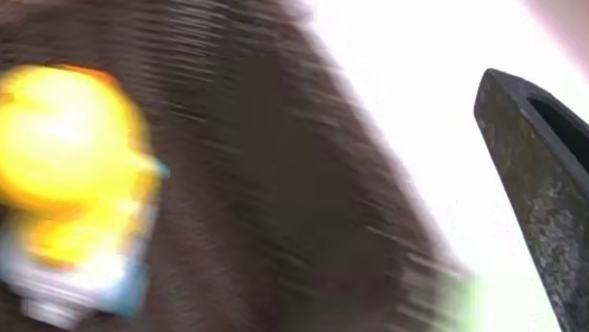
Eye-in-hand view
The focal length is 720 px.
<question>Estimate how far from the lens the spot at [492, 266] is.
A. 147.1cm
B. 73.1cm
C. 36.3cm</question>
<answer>C</answer>
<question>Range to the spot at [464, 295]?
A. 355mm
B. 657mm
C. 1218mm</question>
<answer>A</answer>
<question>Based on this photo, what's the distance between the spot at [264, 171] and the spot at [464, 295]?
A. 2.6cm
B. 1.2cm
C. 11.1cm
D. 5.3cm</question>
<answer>C</answer>
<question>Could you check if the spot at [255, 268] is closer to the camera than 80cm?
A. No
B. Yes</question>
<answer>B</answer>
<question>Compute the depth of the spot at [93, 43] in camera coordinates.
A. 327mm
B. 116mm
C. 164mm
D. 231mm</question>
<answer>A</answer>
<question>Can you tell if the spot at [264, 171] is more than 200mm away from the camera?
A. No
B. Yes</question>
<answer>B</answer>
